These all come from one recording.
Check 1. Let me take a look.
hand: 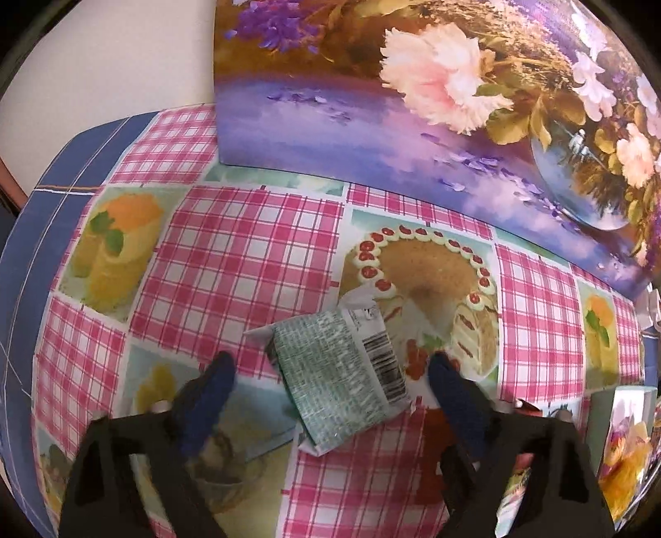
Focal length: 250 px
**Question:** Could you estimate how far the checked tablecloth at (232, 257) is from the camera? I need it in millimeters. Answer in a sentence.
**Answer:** It's about 148 mm away.

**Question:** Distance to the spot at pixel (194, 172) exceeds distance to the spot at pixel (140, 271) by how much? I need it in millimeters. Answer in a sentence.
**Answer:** My estimate is 35 mm.

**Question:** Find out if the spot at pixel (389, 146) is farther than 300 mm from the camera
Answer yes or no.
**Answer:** No.

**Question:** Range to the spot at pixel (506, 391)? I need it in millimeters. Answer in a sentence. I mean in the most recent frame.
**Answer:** The camera is 127 mm from the spot at pixel (506, 391).

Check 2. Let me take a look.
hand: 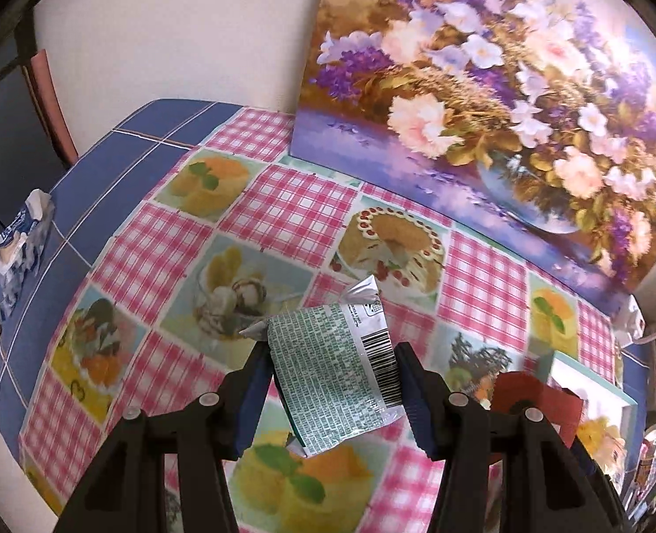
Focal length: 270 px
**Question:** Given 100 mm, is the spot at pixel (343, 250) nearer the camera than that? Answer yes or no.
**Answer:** No.

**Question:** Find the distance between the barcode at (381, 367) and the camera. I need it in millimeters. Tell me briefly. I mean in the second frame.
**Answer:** Roughly 99 mm.

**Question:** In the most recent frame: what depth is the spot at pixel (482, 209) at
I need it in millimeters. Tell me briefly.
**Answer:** Looks like 286 mm.

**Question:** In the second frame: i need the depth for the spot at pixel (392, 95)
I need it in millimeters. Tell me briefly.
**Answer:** Estimated at 247 mm.

